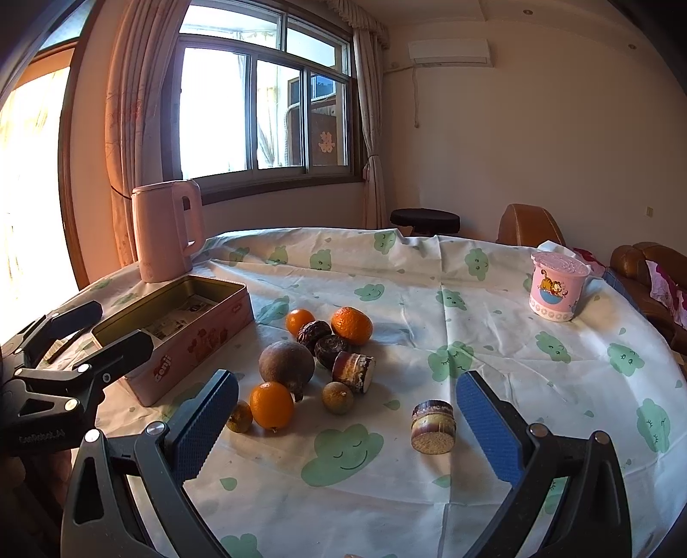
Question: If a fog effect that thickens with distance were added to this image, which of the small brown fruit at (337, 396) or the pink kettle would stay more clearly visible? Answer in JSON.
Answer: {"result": "the small brown fruit"}

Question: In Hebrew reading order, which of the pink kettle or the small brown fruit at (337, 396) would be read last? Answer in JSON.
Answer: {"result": "the pink kettle"}

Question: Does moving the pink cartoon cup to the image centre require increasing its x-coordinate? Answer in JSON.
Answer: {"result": "no"}

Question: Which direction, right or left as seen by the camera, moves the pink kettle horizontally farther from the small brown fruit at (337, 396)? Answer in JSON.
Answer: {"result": "left"}

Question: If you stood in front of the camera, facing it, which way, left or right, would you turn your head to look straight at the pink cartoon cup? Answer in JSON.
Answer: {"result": "left"}

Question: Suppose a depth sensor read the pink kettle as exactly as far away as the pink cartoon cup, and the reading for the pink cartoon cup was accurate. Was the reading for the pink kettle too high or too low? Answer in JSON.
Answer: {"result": "too low"}

